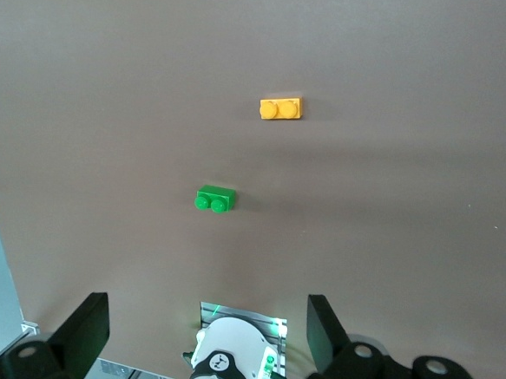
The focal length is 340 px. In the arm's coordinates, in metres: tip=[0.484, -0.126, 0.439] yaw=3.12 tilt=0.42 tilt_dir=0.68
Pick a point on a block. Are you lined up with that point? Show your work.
Block: at (220, 199)
Going straight down, the gripper lands at: (309, 123)
Gap right in the image ~ -0.144 m
Gap up in the image ~ -0.134 m
Image right, in the arm's axes = (cos(yaw), sin(yaw)) = (cos(3.12), sin(3.12)) = (-1.000, 0.022)
Image up, in the arm's axes = (-sin(yaw), cos(yaw)) = (-0.022, -1.000)
Move = gap right * image right + gap up * image up = -0.144 * (-1.000, 0.022) + (-0.134) * (-0.022, -1.000) = (0.147, 0.131) m
Target = tip + move = (0.484, -0.126) + (0.147, 0.131) = (0.631, 0.005) m
Distance to move = sqrt(0.147**2 + 0.131**2) = 0.197 m
Lined up (within 0.02 m)? 0.197 >= 0.02, so no
